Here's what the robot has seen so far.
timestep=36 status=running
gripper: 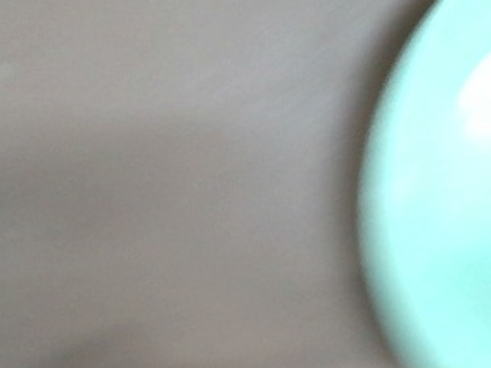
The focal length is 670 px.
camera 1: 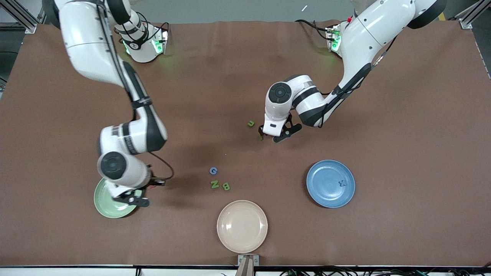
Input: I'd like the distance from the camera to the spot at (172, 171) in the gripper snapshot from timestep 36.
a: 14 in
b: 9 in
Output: b
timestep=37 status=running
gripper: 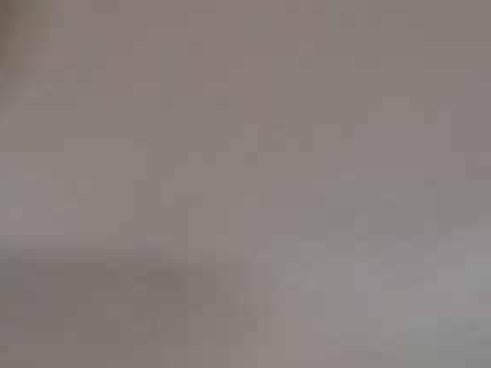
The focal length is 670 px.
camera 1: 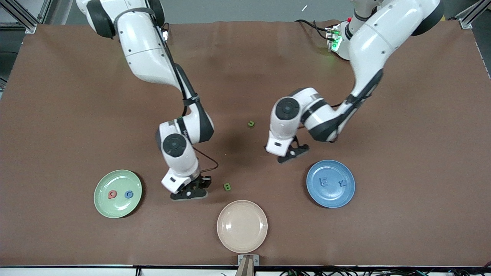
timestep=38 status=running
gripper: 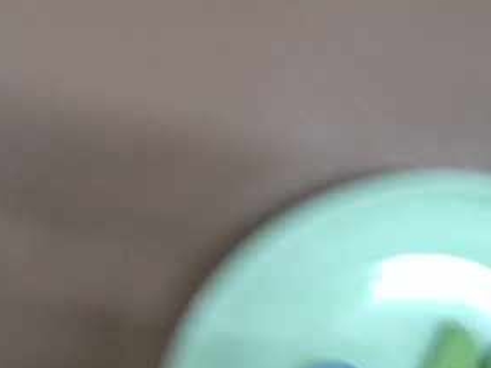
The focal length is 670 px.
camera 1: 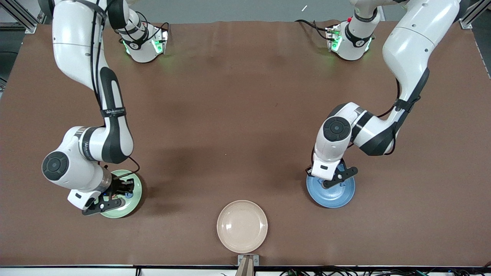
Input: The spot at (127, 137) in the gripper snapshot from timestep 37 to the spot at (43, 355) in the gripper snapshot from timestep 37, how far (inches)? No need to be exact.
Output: 3 in
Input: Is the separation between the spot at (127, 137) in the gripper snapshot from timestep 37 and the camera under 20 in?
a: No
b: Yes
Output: b
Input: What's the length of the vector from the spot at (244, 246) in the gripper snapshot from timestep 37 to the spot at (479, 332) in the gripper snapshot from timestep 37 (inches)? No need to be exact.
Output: 3 in
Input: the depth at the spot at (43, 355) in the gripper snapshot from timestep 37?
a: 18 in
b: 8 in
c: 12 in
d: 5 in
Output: b
